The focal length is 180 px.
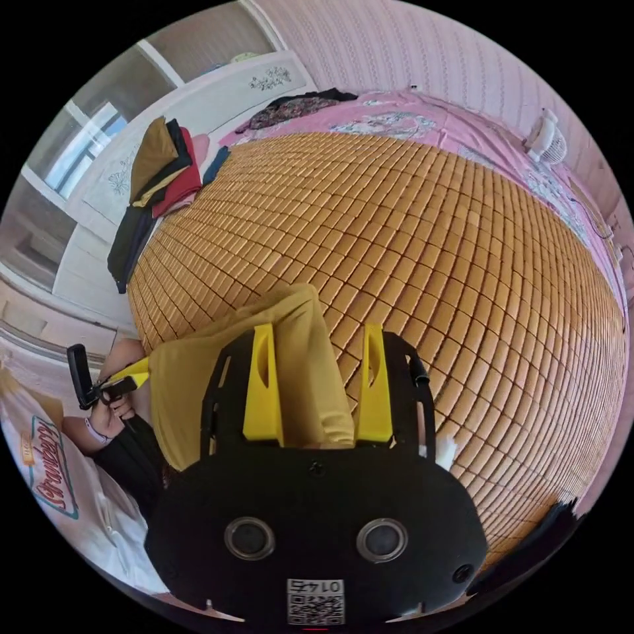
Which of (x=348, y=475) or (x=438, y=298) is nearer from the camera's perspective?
(x=348, y=475)

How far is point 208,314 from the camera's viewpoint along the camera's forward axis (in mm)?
296

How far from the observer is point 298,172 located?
0.363 metres

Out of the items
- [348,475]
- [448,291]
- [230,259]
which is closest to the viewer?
[348,475]

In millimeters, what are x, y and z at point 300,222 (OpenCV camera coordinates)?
(-28, -177, 300)

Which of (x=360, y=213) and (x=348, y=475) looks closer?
(x=348, y=475)

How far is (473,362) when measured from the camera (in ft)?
0.566

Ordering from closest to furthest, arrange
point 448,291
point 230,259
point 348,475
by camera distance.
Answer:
1. point 348,475
2. point 448,291
3. point 230,259

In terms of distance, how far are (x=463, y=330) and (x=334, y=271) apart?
191 millimetres

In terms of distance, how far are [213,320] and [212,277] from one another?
0.309 feet

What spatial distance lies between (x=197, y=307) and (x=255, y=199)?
28.3 centimetres

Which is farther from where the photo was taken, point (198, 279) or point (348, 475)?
point (198, 279)

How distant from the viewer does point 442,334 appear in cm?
19.3

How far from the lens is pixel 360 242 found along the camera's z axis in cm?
25.7

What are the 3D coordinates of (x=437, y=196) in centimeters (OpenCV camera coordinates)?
(22.6, -23.2, 25.0)

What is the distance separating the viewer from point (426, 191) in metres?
0.259

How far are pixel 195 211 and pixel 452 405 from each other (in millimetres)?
783

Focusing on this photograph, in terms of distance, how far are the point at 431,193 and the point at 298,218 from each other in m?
0.260

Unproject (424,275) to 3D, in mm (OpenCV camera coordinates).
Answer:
(147, -62, 218)

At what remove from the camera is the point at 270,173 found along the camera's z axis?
1.305 feet

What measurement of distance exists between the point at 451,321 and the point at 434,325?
0.084 feet

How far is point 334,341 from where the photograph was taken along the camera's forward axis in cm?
22.3

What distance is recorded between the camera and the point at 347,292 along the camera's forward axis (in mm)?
237
